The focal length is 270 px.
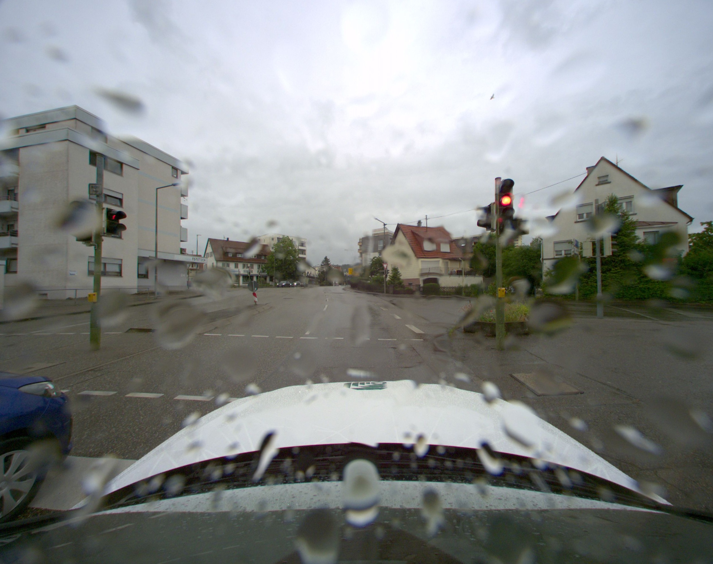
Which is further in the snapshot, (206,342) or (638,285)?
(638,285)

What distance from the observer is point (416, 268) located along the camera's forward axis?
1301 inches

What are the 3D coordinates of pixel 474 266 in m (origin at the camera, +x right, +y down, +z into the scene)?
(17.07, -2.06, 40.23)

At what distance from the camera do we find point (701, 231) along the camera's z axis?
974 inches

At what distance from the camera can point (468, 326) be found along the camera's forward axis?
23.8ft

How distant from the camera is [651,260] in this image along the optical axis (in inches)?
672

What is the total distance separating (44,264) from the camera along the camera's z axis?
20.4 m

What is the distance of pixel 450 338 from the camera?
263 inches

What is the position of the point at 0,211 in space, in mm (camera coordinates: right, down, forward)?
(-28140, -5334, 20809)

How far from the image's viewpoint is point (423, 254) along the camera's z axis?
32.9 m

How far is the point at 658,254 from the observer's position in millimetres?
17074

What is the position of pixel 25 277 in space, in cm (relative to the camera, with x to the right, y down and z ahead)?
(-2618, -20, 2081)

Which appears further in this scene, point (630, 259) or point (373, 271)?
point (373, 271)

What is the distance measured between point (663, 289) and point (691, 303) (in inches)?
55.7

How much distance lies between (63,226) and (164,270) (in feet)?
32.1

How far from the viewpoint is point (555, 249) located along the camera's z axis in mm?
23097

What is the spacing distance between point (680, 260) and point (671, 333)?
56.6 ft

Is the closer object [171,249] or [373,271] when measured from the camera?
[171,249]

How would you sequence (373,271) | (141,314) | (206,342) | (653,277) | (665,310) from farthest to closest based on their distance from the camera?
(373,271), (653,277), (665,310), (141,314), (206,342)

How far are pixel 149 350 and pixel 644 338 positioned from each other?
10.8 metres

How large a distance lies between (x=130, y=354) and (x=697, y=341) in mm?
11660

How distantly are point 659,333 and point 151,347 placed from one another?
11.9 m

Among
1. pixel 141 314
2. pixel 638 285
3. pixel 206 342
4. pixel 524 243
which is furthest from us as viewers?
pixel 524 243
